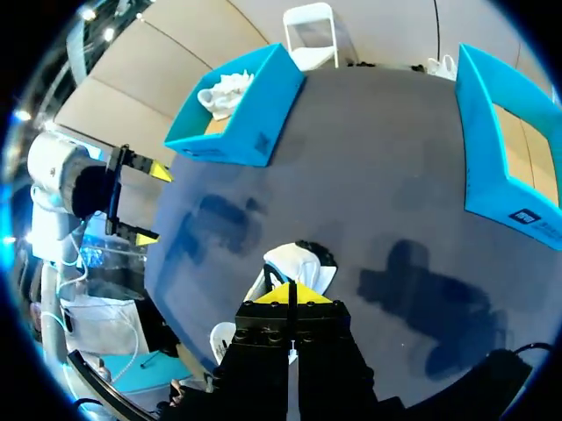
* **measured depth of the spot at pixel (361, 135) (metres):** 0.32
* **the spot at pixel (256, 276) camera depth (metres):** 0.36
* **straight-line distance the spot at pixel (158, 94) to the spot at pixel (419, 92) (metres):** 2.23
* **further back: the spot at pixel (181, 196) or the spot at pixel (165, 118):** spot at pixel (165, 118)
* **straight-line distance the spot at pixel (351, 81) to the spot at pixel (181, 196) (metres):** 0.64
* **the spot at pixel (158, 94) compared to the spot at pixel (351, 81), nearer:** spot at pixel (351, 81)
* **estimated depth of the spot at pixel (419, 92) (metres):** 0.27
